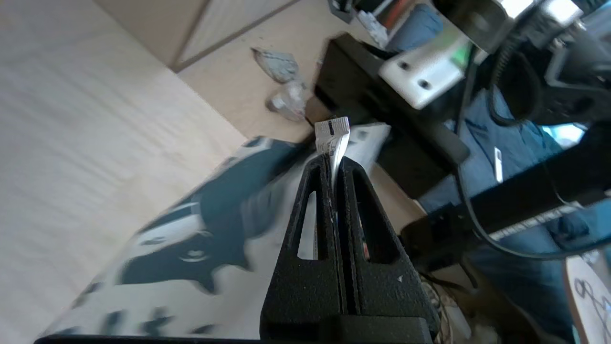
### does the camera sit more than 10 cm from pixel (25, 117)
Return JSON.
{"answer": true}

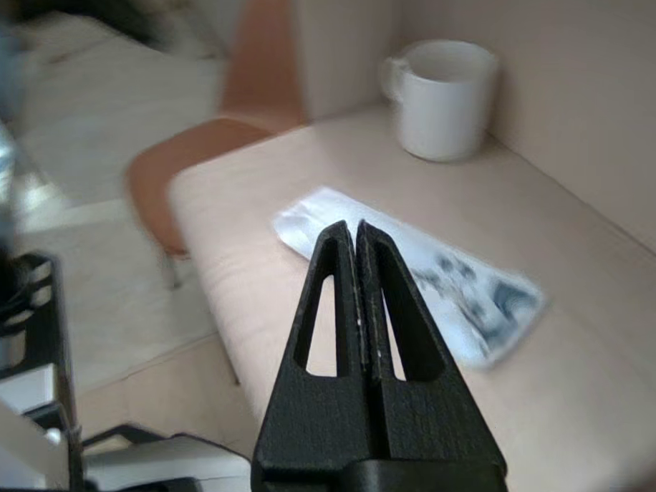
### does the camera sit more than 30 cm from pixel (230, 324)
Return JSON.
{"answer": true}

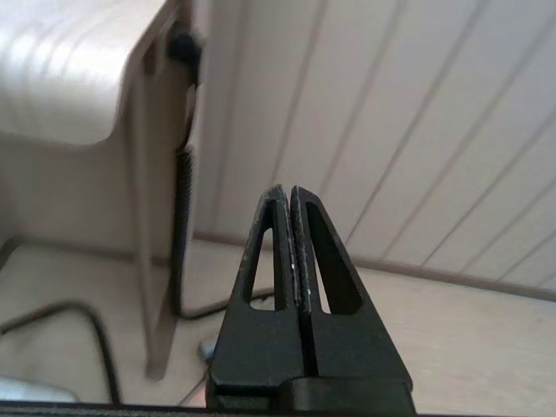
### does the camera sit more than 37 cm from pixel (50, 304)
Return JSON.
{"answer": true}

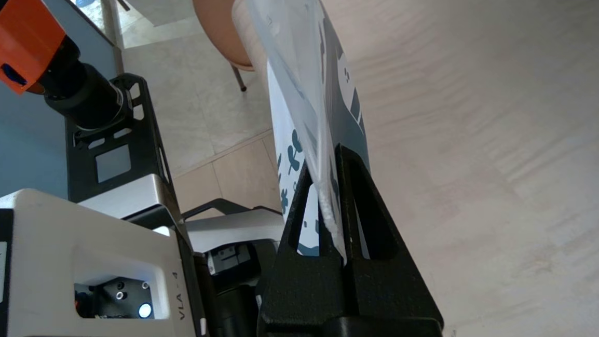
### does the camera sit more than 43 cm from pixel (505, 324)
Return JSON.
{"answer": false}

